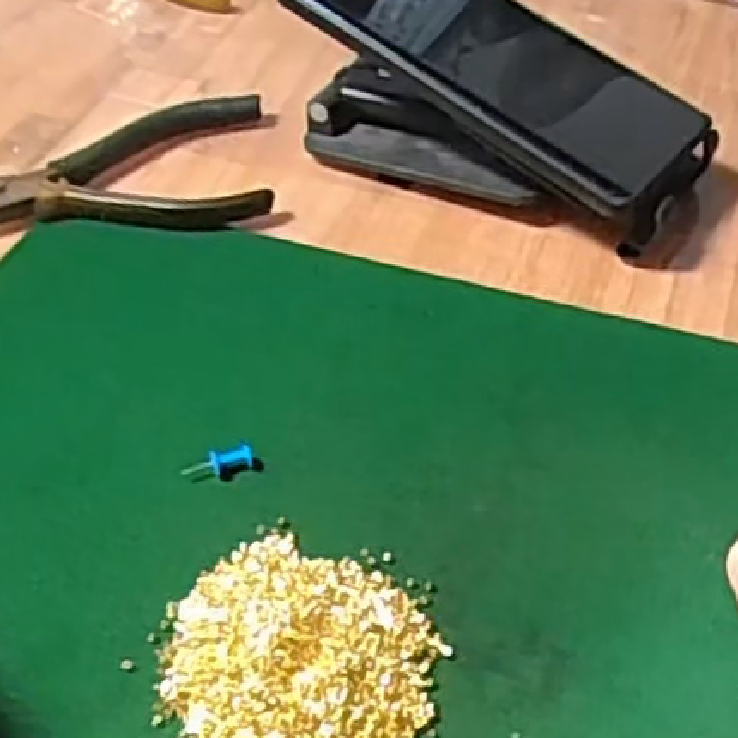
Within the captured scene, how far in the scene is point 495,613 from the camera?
1.018ft

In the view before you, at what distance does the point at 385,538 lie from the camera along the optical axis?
32.7 cm

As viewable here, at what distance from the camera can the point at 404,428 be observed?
36.1 cm

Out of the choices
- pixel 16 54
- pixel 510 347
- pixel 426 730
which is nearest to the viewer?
pixel 426 730

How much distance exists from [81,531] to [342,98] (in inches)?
8.72

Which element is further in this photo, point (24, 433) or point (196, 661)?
point (24, 433)

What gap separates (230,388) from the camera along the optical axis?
376 mm

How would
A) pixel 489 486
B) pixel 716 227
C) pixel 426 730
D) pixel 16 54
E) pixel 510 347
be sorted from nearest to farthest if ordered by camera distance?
1. pixel 426 730
2. pixel 489 486
3. pixel 510 347
4. pixel 716 227
5. pixel 16 54

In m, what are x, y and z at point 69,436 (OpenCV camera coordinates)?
(-0.099, 0.022, 0.361)

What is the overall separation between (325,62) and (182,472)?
0.734ft

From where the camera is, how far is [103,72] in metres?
0.523

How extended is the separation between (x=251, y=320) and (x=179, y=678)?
152 mm

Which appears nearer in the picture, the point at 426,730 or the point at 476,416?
the point at 426,730

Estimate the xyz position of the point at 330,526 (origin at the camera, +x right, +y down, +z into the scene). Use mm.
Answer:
(-12, 47, 329)

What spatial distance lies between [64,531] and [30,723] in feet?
0.214

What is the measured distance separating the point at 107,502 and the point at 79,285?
0.108m

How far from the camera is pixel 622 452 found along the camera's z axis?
0.355 m

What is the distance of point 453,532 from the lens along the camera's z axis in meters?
0.330

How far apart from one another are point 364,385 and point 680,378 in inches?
4.15

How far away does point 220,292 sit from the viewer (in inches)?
16.25

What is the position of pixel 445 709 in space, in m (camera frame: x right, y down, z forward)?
(0.020, 0.089, 0.287)

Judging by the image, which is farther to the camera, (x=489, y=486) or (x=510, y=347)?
(x=510, y=347)

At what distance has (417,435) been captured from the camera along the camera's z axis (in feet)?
1.178
